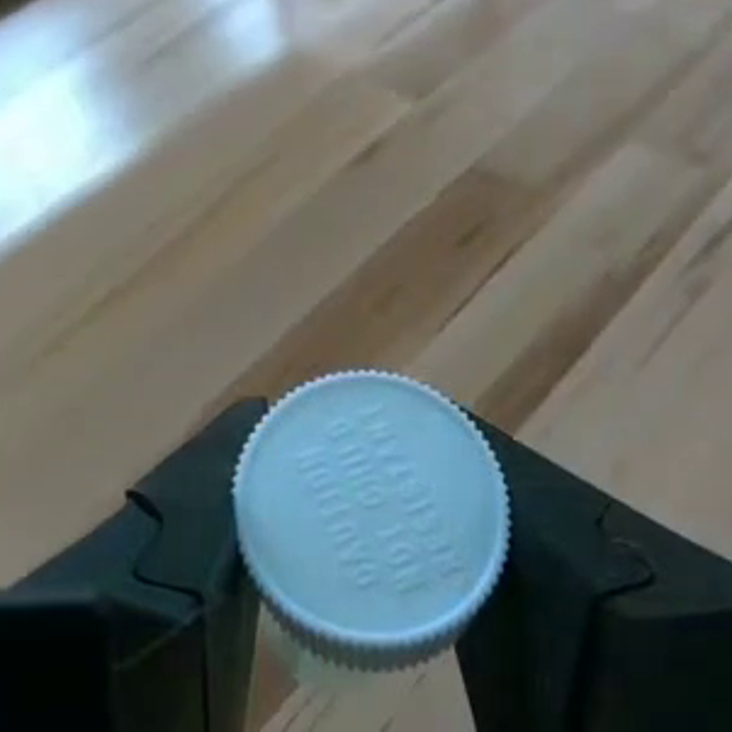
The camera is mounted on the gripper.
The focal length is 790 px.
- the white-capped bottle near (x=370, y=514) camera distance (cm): 7.2
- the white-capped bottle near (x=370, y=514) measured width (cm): 2.6
